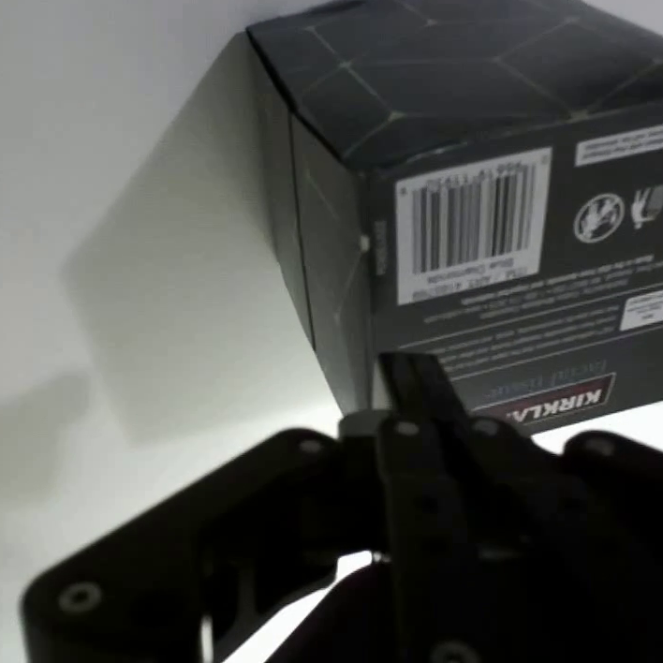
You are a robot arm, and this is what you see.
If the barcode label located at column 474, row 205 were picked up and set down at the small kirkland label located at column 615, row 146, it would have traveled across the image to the right.
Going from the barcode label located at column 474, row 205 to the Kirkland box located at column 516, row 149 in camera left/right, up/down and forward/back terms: 0.9 centimeters right, 1.3 centimeters up and 0.6 centimeters back.
